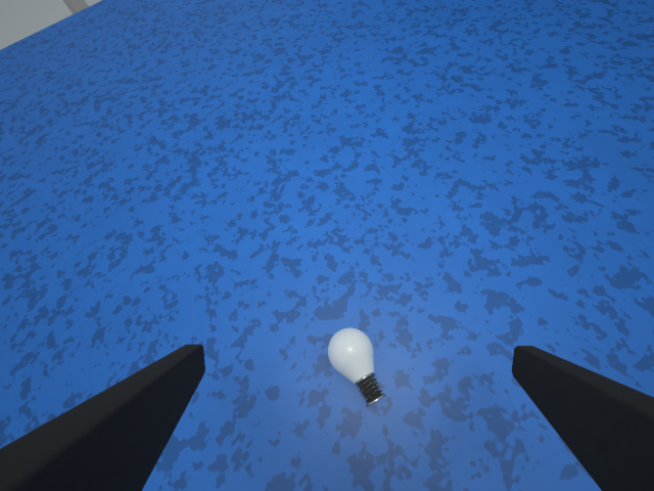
- How far do you reckon the spot at column 24, row 113 is from the bulb seen at column 356, row 361?
(A) 0.491m (B) 0.807m
- A
- how far behind the bulb seen at column 356, row 361, depth-wise, is the spot at column 26, row 325?
(A) 0.115m (B) 0.029m (C) 0.058m (D) 0.228m
- C
- If I'm looking through this camera, how far away is the spot at column 24, row 113?
(A) 0.169m (B) 0.244m (C) 0.118m (D) 0.351m
- D
- Work out how far the spot at column 26, row 325 is from the spot at column 302, row 389.
(A) 0.203m (B) 0.110m (C) 0.059m (D) 0.377m
- A
- Measured from the camera, is the spot at column 293, row 218 farther than the spot at column 302, row 389?
(A) Yes (B) No
- A
- Find the distance between the spot at column 374, row 356 and the camera.
(A) 0.163m (B) 0.112m (C) 0.077m
- A
- How far from the camera would you say the spot at column 295, row 225 is?
(A) 0.101m (B) 0.216m (C) 0.048m
- B
